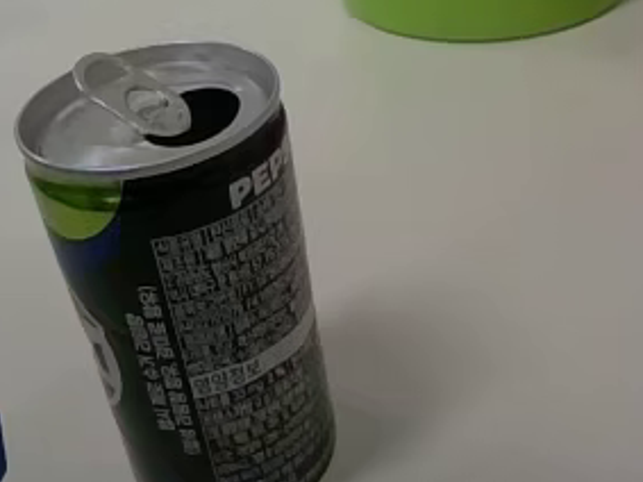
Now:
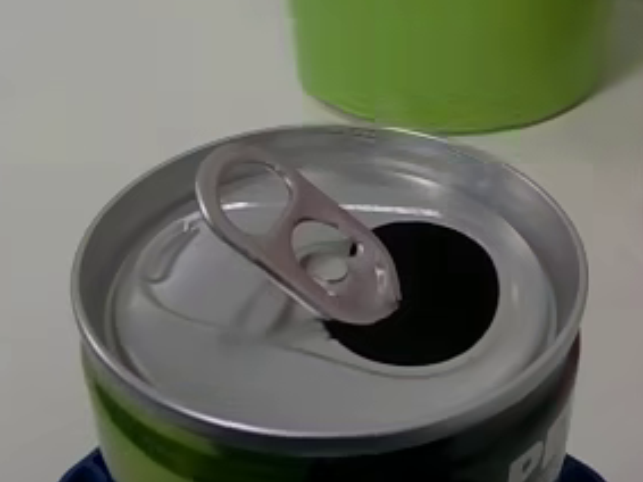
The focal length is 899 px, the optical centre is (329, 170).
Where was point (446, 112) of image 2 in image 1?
[477, 23]
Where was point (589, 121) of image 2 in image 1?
[608, 29]
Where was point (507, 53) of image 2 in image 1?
out of view
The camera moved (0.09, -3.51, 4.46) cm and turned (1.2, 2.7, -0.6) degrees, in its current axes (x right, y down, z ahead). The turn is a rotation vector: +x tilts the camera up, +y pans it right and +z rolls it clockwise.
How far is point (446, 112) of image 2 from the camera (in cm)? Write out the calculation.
In image 1: (477, 23)
Lens distortion: small
Corrected for the turn = (477, 23) rotated by (-1.2, -2.7, 0.6) degrees = (435, 44)
Disparity in y = 44 - 112 = -68 px
Pixels from centre = 44 - 170 = -126 px
Depth = (focal length * move down - pixels from centre * move ahead) / disparity = (899 * (-3.51) - (-126) * 4.46) / (-68) = (-3155.49 - (-561.96)) / (-68) = -2593.53 / (-68) = 38.1 cm
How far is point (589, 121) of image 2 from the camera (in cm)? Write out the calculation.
In image 1: (608, 29)
Lens distortion: small
Corrected for the turn = (608, 29) rotated by (-1.2, -2.7, 0.6) degrees = (563, 53)
Disparity in y = 53 - 121 = -68 px
Pixels from centre = 53 - 170 = -117 px
Depth = (focal length * move down - pixels from centre * move ahead) / disparity = (899 * (-3.51) - (-117) * 4.46) / (-68) = (-3155.49 - (-521.82)) / (-68) = -2633.67 / (-68) = 38.7 cm
